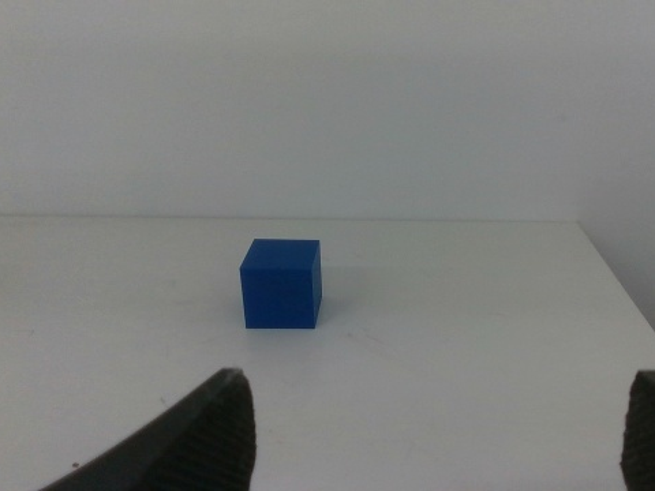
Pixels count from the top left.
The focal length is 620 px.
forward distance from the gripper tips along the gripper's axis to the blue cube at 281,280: 30.8cm.
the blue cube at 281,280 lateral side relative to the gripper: Left.
